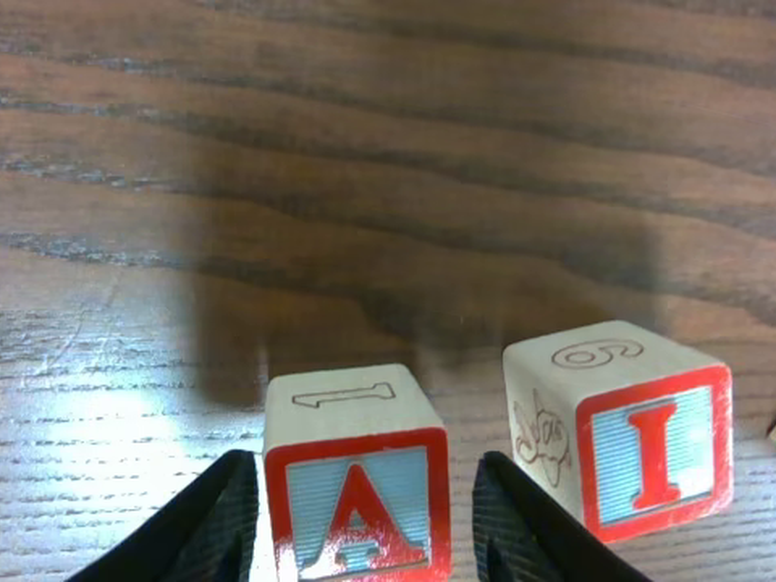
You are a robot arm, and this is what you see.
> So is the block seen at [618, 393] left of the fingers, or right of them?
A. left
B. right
B
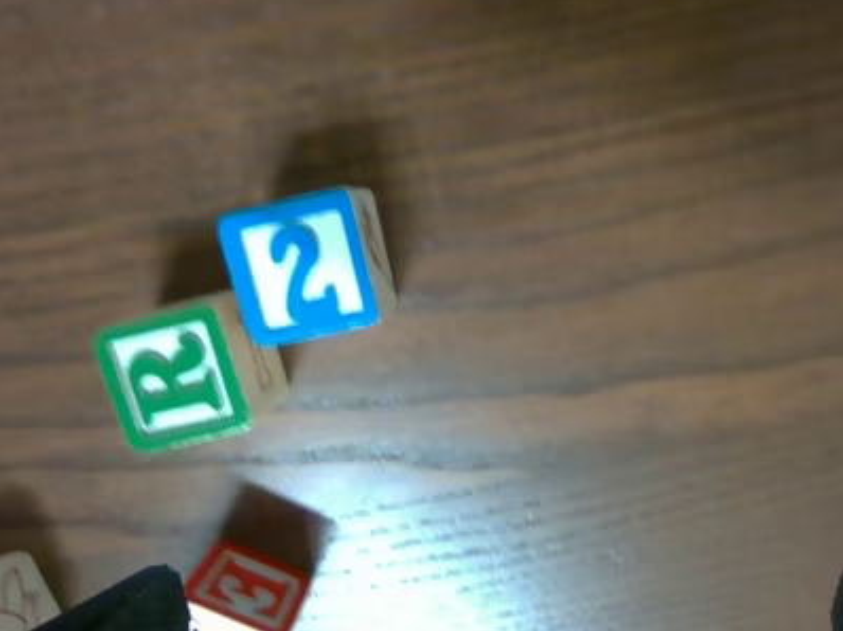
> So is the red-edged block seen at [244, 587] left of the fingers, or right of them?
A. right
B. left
B
